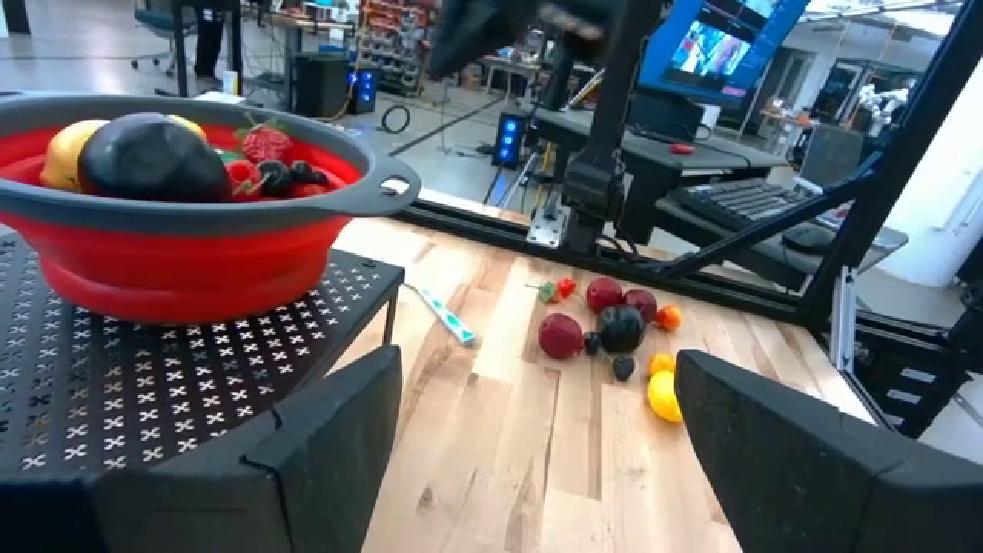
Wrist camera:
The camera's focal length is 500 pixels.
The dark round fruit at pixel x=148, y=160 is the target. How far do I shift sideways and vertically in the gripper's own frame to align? Left: 157 mm, then up: 32 mm.
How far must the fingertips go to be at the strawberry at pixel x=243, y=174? 216 mm.
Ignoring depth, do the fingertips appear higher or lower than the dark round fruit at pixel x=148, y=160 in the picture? Lower.
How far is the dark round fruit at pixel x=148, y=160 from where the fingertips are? 197 mm.
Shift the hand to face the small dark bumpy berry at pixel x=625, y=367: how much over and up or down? Right: 101 mm, then down: 161 mm.
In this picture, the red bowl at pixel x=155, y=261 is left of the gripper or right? Left.
